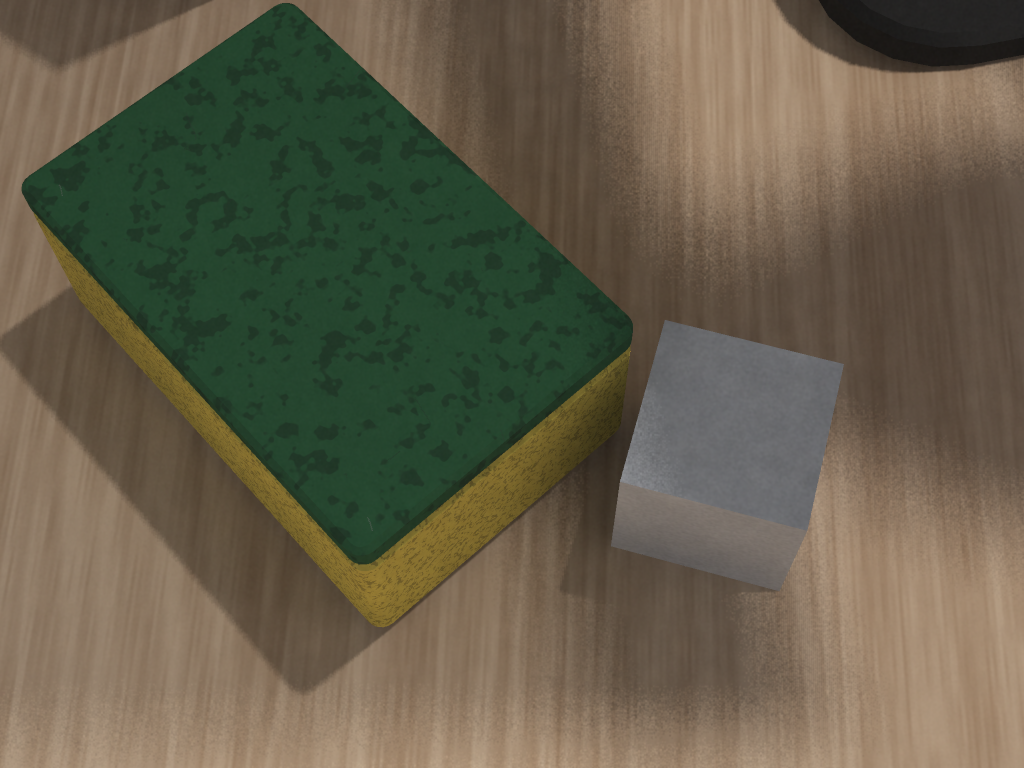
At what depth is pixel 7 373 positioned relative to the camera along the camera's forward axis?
28.6 cm

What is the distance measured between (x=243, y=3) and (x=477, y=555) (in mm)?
129

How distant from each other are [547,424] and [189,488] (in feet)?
0.229

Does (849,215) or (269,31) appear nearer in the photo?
(269,31)

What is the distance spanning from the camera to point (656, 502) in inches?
9.72

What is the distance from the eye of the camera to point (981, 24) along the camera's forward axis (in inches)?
12.02

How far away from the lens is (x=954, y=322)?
288 millimetres

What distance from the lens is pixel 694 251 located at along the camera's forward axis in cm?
29.5

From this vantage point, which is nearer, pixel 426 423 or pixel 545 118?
pixel 426 423

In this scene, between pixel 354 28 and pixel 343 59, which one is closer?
pixel 343 59

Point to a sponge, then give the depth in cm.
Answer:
[337, 306], 24.7 cm

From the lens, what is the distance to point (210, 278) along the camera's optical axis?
24.9 centimetres

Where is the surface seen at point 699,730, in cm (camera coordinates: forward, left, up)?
(25.6, -3.1, -5.7)

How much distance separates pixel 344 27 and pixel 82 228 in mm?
88

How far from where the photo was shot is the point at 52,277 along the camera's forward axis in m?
0.294

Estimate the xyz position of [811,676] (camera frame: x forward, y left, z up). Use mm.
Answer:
(260, -50, -49)

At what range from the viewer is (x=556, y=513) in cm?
27.3

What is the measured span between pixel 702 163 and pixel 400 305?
0.085 metres
